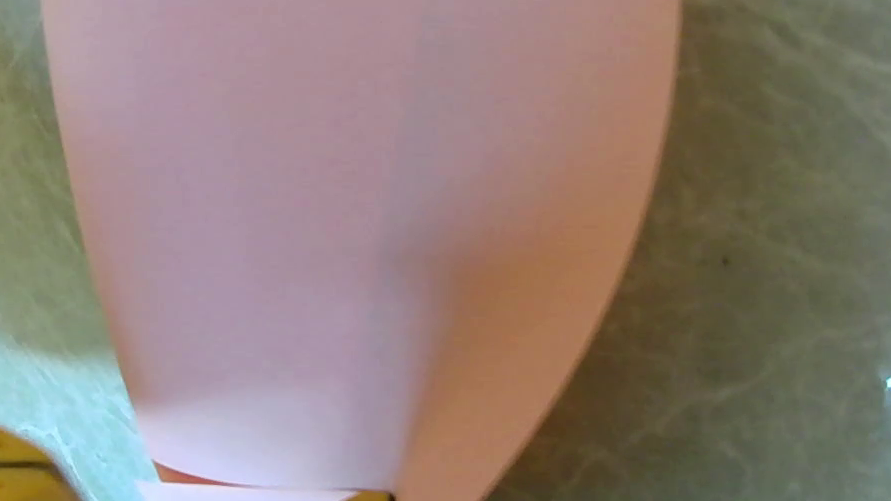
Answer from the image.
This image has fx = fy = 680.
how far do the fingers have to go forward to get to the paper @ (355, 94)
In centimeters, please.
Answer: about 1.7 centimeters
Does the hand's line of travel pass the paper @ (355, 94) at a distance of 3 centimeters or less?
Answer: no
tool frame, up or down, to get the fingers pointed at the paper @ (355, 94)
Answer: up
